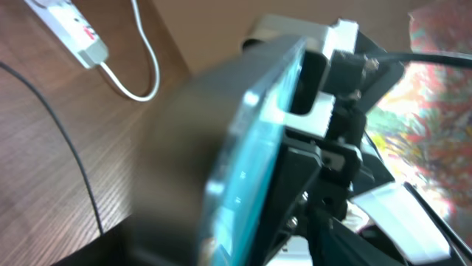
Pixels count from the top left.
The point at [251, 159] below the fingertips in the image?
No

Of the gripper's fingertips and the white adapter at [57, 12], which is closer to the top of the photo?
The white adapter at [57, 12]

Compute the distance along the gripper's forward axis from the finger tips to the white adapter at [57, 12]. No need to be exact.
0.33 m

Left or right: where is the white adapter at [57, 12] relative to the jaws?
Left

